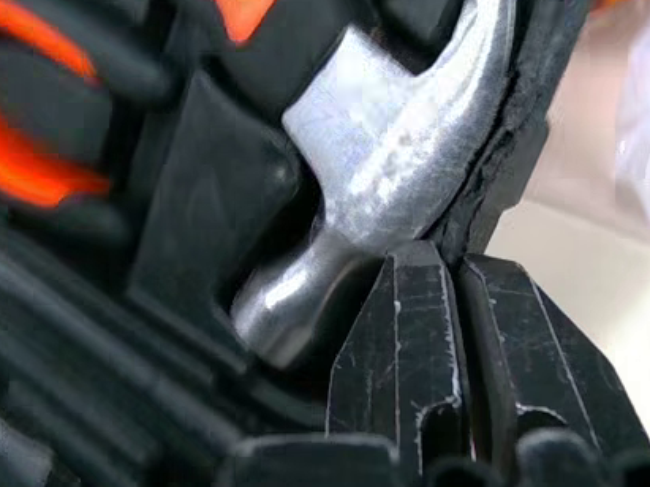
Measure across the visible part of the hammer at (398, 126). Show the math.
Real span ≈ 3.4 cm
Endpoints: (322, 69), (466, 176)
Apparent span = sqrt((466 - 322)^2 + (176 - 69)^2) = 179 px
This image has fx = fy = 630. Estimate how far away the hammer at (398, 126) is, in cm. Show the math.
Depth = focal length * real span / apparent span = 630 * 3.4 / 179 = 12.0 cm
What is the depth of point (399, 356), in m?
0.073
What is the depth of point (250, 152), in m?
0.131
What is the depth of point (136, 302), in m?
0.150
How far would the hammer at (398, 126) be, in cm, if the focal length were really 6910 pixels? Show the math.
Depth = focal length * real span / apparent span = 6910 * 3.4 / 179 = 131.3 cm
